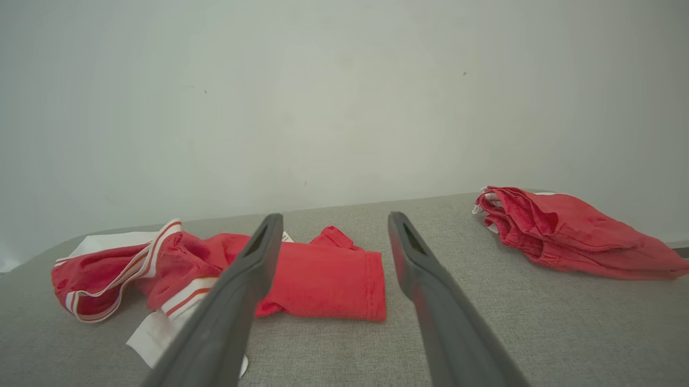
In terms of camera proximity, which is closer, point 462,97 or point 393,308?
point 393,308

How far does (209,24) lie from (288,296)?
592 mm

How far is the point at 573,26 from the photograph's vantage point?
497 mm

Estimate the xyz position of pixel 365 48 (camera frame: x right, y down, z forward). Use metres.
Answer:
(0.046, -0.298, 0.545)

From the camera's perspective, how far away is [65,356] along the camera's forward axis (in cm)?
24.8

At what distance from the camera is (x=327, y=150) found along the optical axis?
632 mm

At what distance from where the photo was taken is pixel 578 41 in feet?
1.660

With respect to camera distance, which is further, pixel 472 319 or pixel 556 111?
pixel 556 111

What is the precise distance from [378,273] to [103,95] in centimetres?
78.5

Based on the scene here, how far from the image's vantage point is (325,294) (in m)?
0.245

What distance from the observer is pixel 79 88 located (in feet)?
2.032

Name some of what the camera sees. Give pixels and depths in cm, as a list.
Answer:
- garment (323,279): 25.7 cm

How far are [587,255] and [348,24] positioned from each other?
541mm

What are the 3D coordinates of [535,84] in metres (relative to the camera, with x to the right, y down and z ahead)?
(0.402, -0.226, 0.542)

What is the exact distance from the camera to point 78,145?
67.9cm

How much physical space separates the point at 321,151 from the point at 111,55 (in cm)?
53.2

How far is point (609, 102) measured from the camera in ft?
1.776

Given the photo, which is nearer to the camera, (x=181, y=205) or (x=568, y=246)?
(x=568, y=246)
